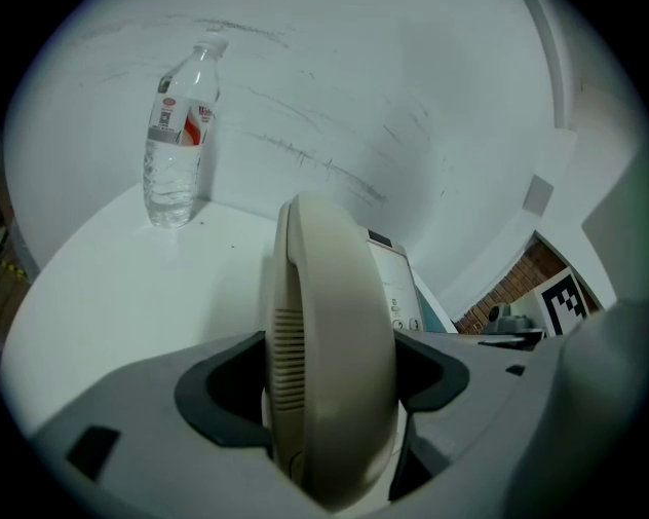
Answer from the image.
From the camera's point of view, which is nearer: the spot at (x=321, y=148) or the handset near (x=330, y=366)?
handset near (x=330, y=366)
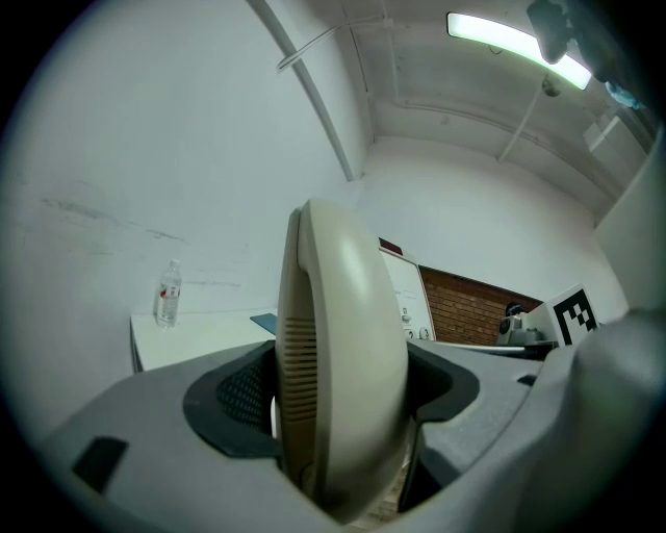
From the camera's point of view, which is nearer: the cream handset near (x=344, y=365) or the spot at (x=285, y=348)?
cream handset near (x=344, y=365)
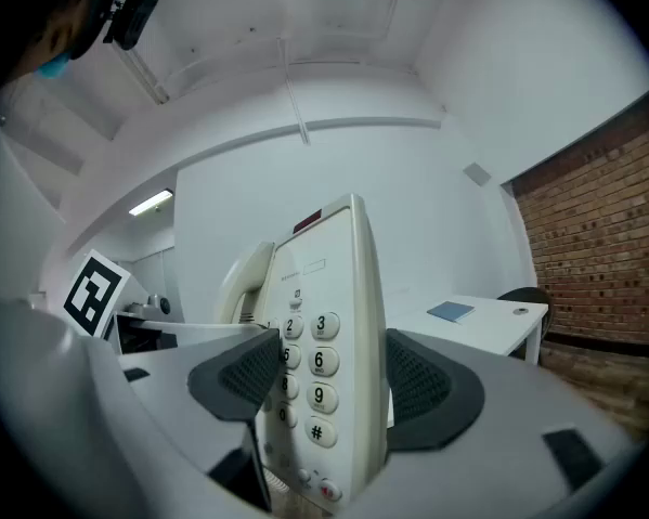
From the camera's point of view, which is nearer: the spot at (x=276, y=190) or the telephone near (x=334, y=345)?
telephone near (x=334, y=345)
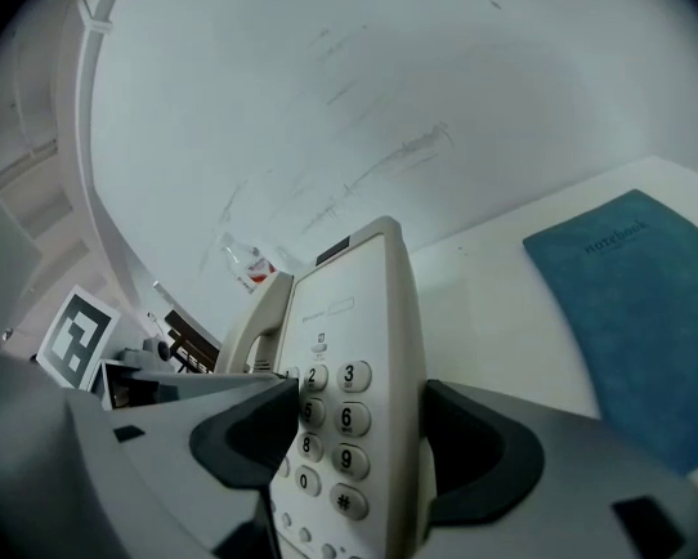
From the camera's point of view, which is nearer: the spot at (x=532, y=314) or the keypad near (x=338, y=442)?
keypad near (x=338, y=442)
